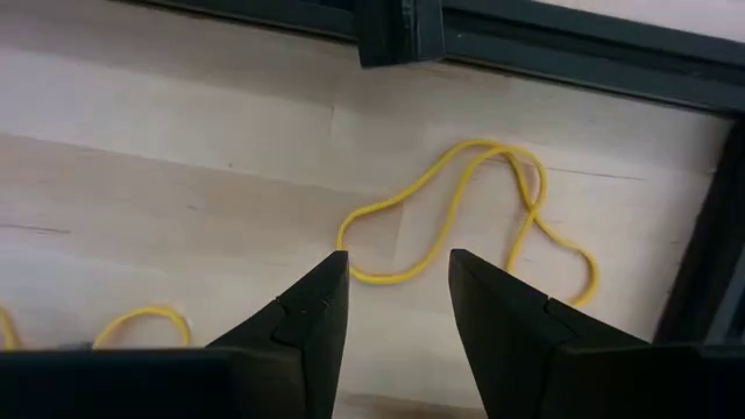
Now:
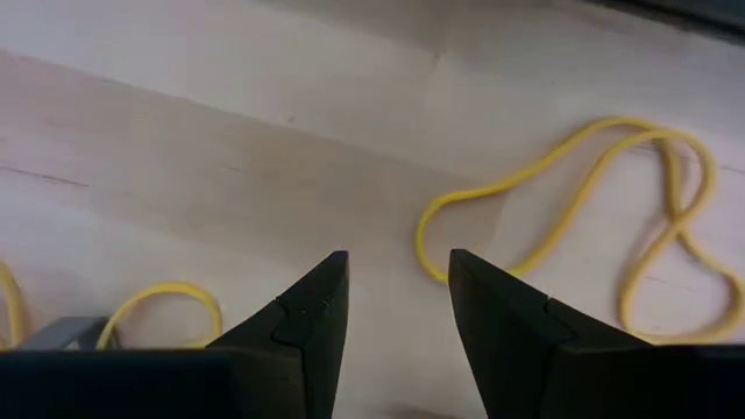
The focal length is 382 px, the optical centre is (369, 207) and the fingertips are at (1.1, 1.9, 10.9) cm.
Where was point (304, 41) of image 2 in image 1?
[233, 106]
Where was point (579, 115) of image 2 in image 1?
[444, 141]
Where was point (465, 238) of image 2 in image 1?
[378, 242]
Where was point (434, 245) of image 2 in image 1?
[355, 251]
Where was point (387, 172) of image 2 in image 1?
[309, 198]
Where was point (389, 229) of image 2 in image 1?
[317, 242]
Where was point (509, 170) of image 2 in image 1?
[400, 185]
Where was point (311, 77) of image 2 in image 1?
[242, 131]
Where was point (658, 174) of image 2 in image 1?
[511, 178]
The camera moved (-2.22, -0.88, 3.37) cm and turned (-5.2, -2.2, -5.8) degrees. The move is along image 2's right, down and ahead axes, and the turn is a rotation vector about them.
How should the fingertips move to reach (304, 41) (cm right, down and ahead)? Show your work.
Match in image 1: (233, 106)
Lens distortion: small
Without the rotation = (233, 106) rotated by (5.2, 2.2, 5.8) degrees = (258, 57)
Shift in x = 258 - 304 = -46 px
Pixels from centre = 258 - 369 = -111 px
Depth = (focal length · move right - pixels from centre · move ahead) / shift = (382 · (-2.22) - (-111) · 3.37) / (-46) = (-848.04 - (-374.07)) / (-46) = -473.97 / (-46) = 10.3 cm
Right of the camera = (x - centre x) · depth / focal length = (304 - 369) · 10.3 / 382 = -1.8 cm
Down from the camera = (y - centre y) · depth / focal length = (41 - 207) · 10.3 / 382 = -4.5 cm
From the fingertips = (right, down, depth) - fingertips = (-1.8, -4.5, 10.3) - (1.1, 1.9, 10.9) = (-2.9, -6.4, -0.6) cm
Between the fingers? no
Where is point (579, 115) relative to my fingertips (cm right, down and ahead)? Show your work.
Match in image 1: (444, 141)
Lens distortion: small
Without the rotation = (444, 141) rotated by (5.2, 2.2, 5.8) degrees = (469, 113)
Shift in x = 469 - 579 = -110 px
Pixels from centre = 469 - 369 = 100 px
Depth = (focal length · move right - pixels from centre · move ahead) / shift = (382 · (-2.22) - 100 · 3.37) / (-110) = (-848.04 - 337) / (-110) = -1185.04 / (-110) = 10.8 cm
Right of the camera = (x - centre x) · depth / focal length = (579 - 369) · 10.8 / 382 = 5.9 cm
Down from the camera = (y - centre y) · depth / focal length = (115 - 207) · 10.8 / 382 = -2.6 cm
From the fingertips = (right, down, depth) - fingertips = (5.9, -2.6, 10.8) - (1.1, 1.9, 10.9) = (4.8, -4.5, -0.1) cm
Between the fingers? no
